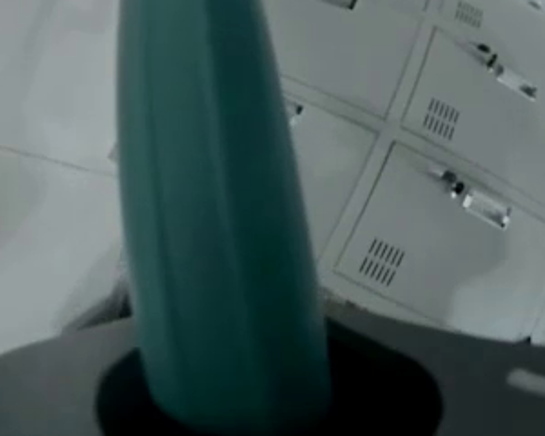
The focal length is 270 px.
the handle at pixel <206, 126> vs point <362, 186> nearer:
handle at pixel <206, 126>
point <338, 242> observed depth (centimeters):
46.6
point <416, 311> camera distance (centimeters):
45.2
